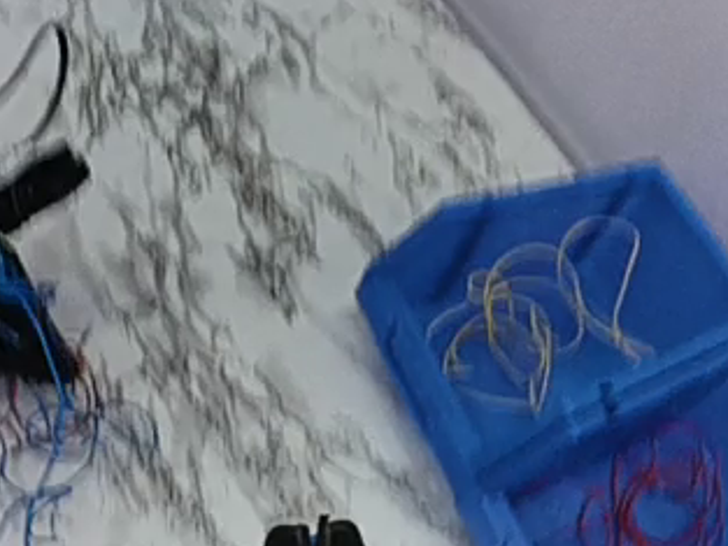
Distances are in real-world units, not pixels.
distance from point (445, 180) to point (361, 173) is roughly 73 mm
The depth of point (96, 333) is 489 mm.
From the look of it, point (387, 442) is 509 mm from the camera.
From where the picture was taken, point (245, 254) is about 559 mm away.
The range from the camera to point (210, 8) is 709 mm.
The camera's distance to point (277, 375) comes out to 514 mm.
